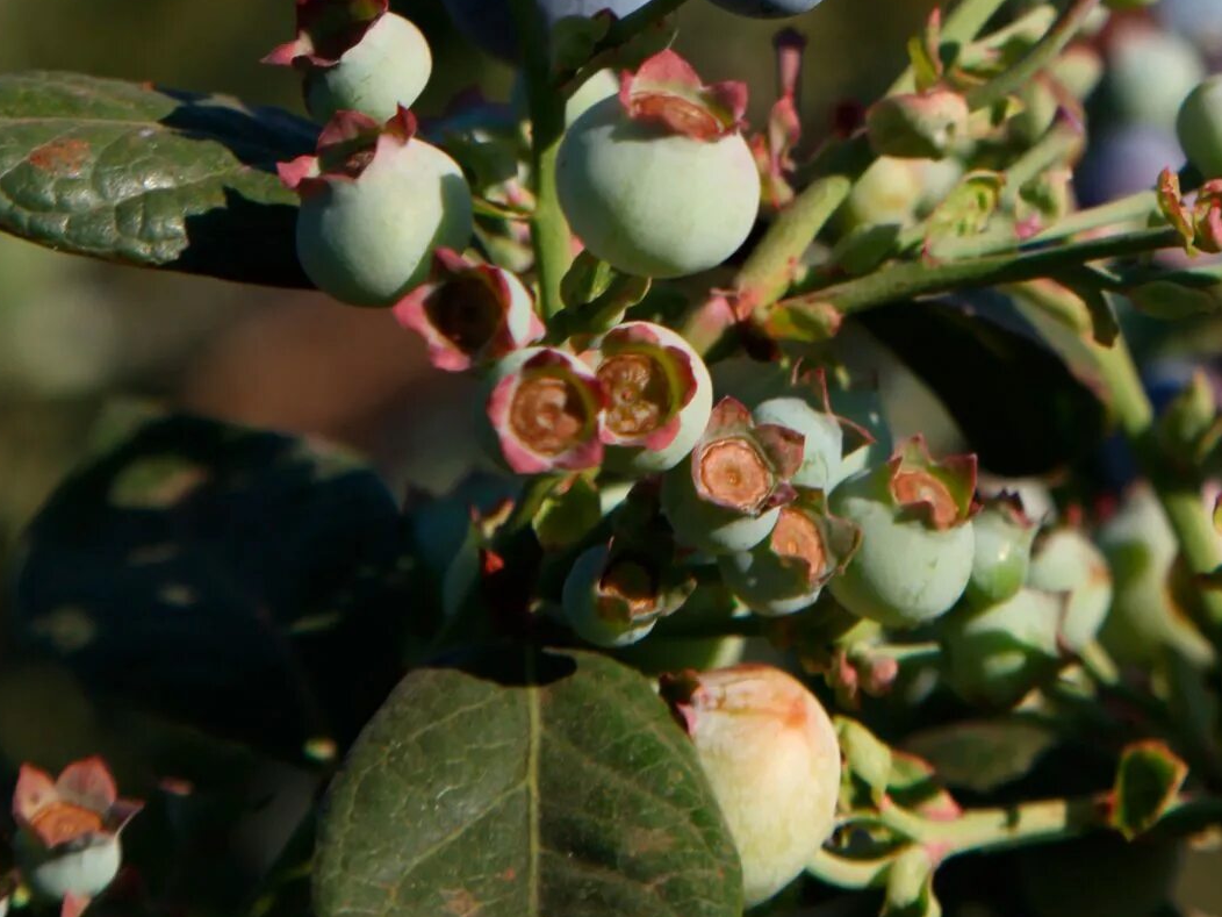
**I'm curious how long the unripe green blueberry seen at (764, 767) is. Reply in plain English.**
Roughly 1.1 cm.

